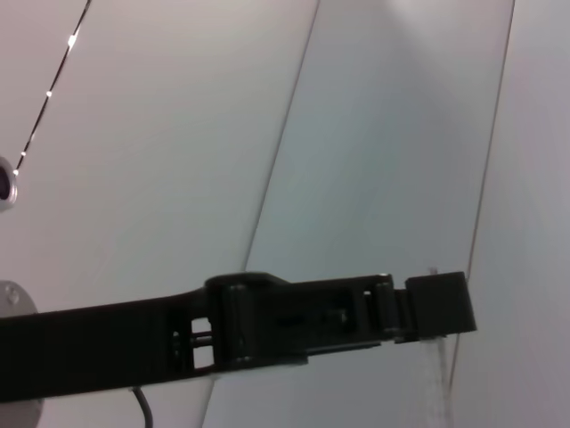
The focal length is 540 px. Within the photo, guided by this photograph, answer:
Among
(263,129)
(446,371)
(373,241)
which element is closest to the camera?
(446,371)

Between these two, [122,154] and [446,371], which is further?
[122,154]

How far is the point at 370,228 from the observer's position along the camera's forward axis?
0.702 metres

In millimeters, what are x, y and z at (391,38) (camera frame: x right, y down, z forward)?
(149, -264, 810)

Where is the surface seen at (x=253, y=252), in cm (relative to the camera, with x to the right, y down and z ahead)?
(-6.1, 6.0, 87.1)

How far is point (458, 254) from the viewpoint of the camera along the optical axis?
58.8 cm

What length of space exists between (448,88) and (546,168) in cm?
18.6

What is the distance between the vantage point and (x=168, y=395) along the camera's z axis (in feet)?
2.569

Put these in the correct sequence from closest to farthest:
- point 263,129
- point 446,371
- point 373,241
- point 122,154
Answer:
point 446,371 < point 373,241 < point 122,154 < point 263,129

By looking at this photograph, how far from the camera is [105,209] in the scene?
754 millimetres

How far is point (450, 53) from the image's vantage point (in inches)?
27.79

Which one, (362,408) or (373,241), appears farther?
(373,241)

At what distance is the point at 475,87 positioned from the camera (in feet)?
2.154

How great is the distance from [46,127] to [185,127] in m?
0.205

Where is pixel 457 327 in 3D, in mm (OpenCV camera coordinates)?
(36, 24, 118)

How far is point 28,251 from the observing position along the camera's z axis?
68.9 centimetres

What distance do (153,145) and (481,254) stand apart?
1.652ft

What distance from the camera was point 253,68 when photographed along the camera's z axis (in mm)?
937

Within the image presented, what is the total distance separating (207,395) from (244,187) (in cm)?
33.1

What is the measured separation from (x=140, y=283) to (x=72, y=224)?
0.123 meters

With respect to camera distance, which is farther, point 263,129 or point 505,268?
point 263,129

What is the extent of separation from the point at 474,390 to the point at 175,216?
492mm

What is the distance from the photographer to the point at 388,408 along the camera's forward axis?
1.869ft
